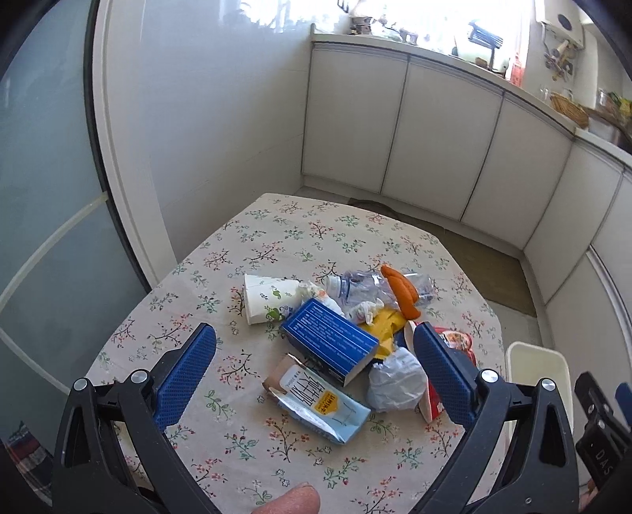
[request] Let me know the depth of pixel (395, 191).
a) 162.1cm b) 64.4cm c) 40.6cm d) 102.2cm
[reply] d) 102.2cm
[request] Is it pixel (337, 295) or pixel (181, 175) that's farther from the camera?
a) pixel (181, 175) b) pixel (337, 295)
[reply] a) pixel (181, 175)
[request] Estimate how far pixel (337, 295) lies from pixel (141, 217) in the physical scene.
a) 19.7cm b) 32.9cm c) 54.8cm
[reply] b) 32.9cm
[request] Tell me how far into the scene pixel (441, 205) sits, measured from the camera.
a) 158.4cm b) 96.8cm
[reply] b) 96.8cm
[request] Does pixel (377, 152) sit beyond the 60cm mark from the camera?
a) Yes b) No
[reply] a) Yes
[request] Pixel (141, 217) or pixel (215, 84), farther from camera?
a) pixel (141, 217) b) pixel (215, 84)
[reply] b) pixel (215, 84)
